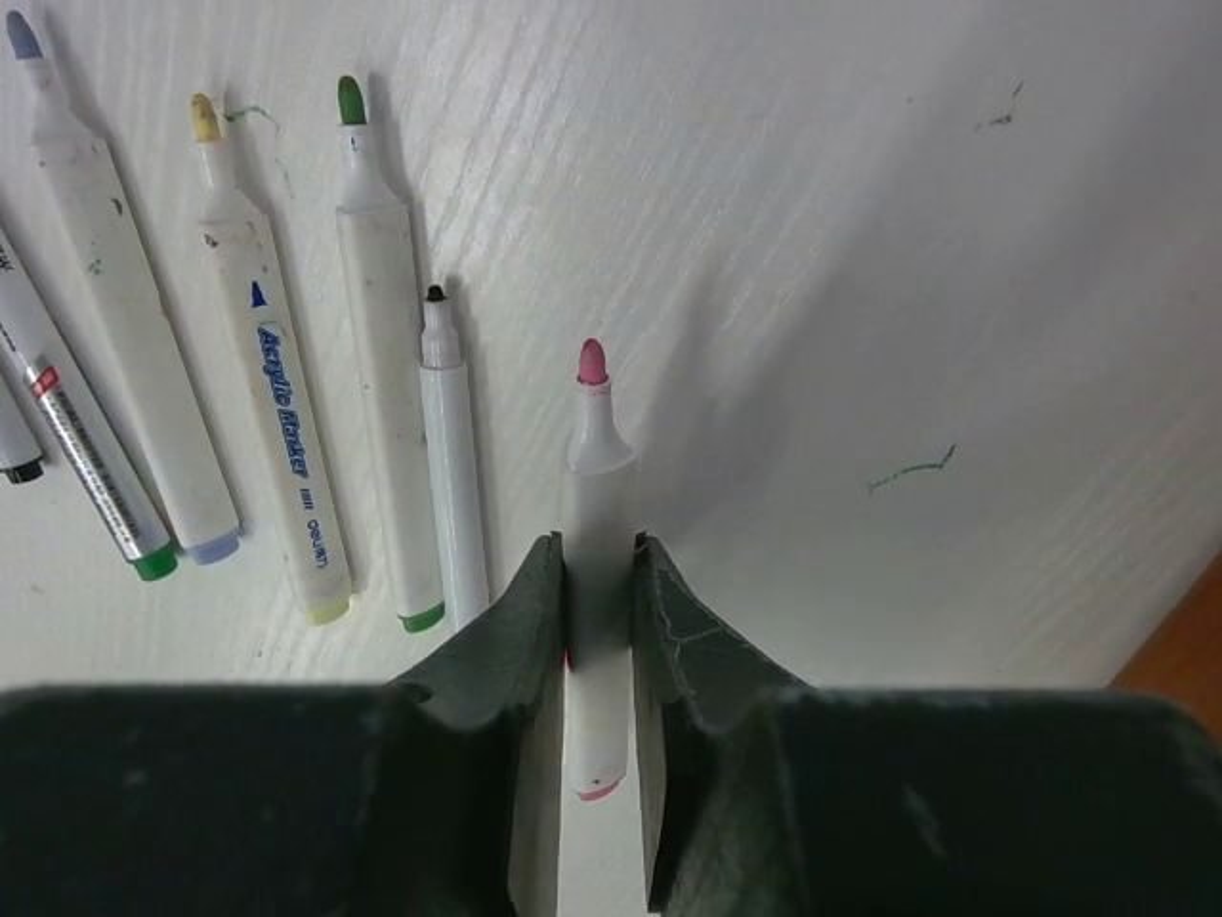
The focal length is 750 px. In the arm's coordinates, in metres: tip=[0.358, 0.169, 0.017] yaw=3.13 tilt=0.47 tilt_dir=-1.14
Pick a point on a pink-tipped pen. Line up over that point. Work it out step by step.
Pink-tipped pen: pixel (598, 478)
Going straight down, the gripper lands at: (601, 545)
Gap right in the picture ≈ 0.004 m
Gap up in the picture ≈ 0.024 m
Picture right, in the arm's axes = (cos(yaw), sin(yaw)) = (cos(3.13), sin(3.13)) = (-1.000, 0.012)
Picture up, in the arm's axes = (-sin(yaw), cos(yaw)) = (-0.012, -1.000)
Move = gap right × picture right + gap up × picture up = 0.004 × (-1.000, 0.012) + 0.024 × (-0.012, -1.000) = (-0.004, -0.024) m
Target = tip + move = (0.358, 0.169) + (-0.004, -0.024) = (0.354, 0.145) m
Distance to move = √((-0.004)² + (-0.024)²) = 0.024 m
Lined up before the move (within 0.02 m)? 0.024 ≥ 0.02, so no
